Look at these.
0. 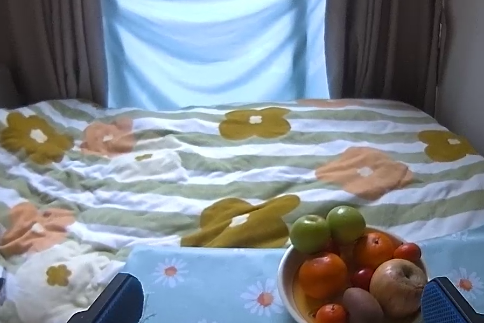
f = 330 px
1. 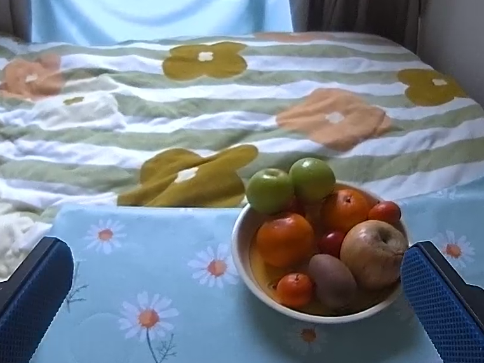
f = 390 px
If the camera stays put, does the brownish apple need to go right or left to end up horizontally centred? left
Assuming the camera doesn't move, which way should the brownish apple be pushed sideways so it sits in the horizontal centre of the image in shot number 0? left
